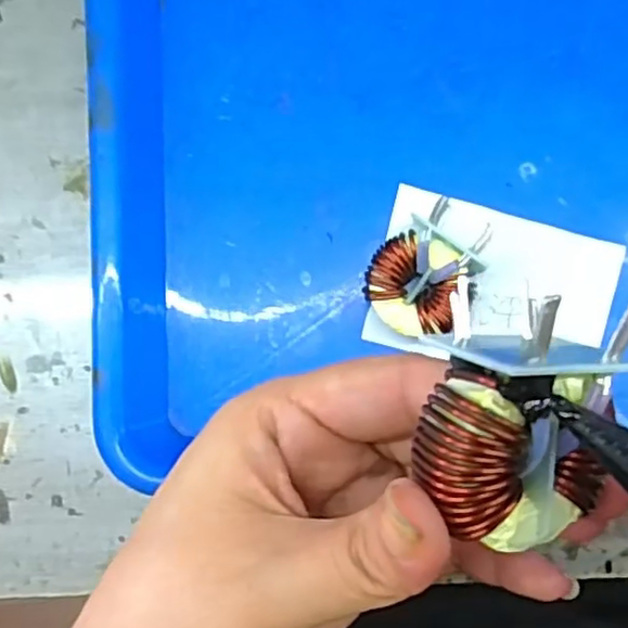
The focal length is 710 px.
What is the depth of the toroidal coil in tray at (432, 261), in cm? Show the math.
Edge pixels: (449, 199), (387, 326)
True size ≈ 5.5 cm
Size in pixels = √((449 - 387)² + (326 - 199)²) = 141 px
Distance = focal length × true size / size in pixels = 710 × 5.5 / 141 = 27.7 cm
